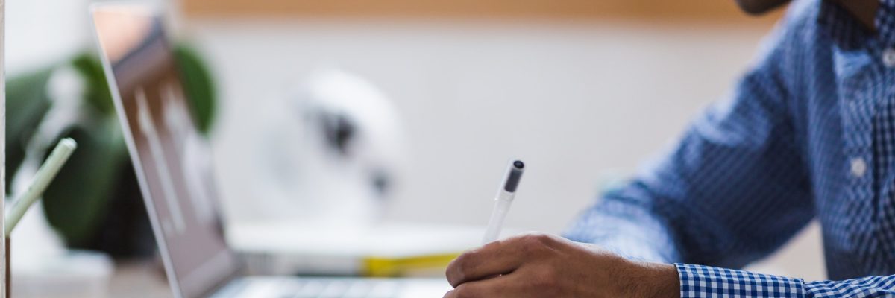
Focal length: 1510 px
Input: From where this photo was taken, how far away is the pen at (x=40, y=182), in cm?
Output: It's 161.8 centimeters away.
